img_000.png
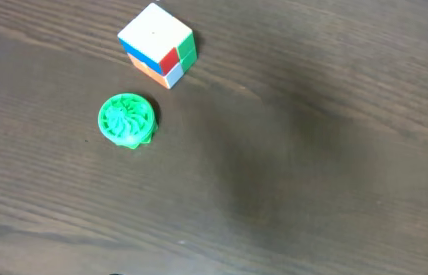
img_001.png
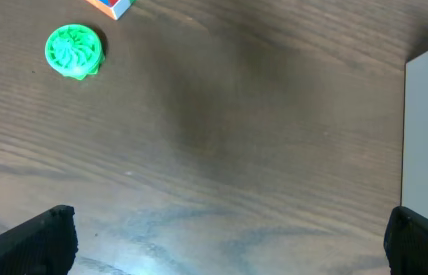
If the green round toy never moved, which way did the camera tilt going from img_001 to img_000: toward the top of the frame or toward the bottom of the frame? Toward the top of the frame.
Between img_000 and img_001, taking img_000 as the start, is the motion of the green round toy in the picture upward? Yes.
